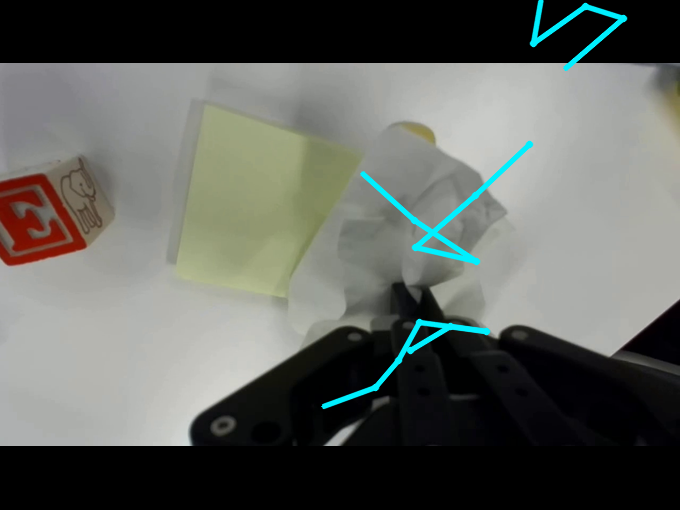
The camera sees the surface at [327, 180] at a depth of 172 mm.
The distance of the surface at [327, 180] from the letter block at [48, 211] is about 104 mm.
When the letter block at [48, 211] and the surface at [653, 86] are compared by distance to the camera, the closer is the letter block at [48, 211].
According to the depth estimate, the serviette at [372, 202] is 151 mm from the camera.
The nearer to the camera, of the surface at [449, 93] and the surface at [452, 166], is the surface at [452, 166].
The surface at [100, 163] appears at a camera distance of 159 mm.
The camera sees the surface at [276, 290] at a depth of 192 mm.
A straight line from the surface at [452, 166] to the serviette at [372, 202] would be 32 mm long.
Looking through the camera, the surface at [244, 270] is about 184 mm away.
